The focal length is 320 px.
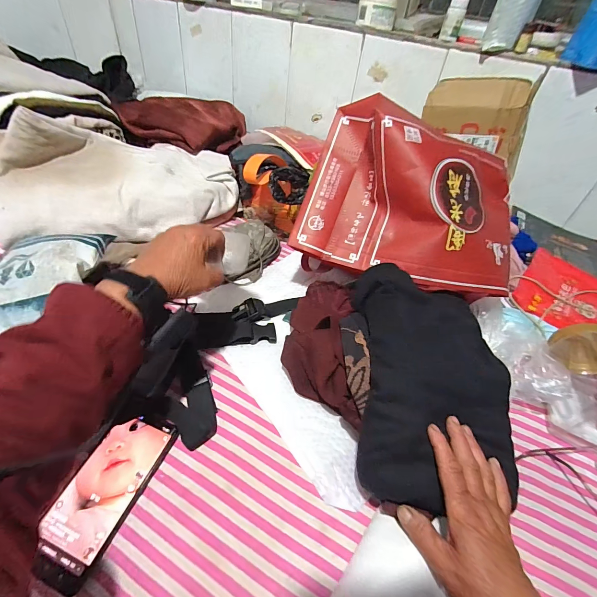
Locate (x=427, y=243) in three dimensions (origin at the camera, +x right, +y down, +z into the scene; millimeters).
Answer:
(185, -78, 453)

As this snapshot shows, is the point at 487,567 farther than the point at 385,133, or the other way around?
the point at 385,133

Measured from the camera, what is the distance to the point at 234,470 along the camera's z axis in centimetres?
37.4

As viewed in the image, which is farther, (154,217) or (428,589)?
(154,217)

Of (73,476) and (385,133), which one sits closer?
(73,476)

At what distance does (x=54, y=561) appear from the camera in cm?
30.3

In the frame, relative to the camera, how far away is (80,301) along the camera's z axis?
27.1 cm

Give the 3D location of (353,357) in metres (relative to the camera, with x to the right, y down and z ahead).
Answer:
(0.066, 0.071, 0.381)

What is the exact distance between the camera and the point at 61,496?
33.7 cm

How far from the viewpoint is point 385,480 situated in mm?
323

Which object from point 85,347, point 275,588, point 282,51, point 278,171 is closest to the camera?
point 85,347

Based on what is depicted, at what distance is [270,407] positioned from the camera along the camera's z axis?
42.7 centimetres

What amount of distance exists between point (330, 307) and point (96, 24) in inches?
49.51

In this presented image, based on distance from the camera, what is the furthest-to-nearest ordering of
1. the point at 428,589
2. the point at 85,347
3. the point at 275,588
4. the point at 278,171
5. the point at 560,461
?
1. the point at 278,171
2. the point at 560,461
3. the point at 275,588
4. the point at 428,589
5. the point at 85,347

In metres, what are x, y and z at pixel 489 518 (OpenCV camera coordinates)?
(0.171, 0.197, 0.284)

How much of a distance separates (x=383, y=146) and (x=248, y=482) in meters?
0.469

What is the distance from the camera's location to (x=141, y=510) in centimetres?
34.1

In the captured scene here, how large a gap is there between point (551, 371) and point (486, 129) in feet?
1.625

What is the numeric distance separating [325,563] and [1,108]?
853mm

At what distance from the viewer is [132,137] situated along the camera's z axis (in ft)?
2.620

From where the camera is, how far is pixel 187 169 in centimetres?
70.7

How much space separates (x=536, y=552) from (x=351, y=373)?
0.927 feet

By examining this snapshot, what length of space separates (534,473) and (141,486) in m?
0.474
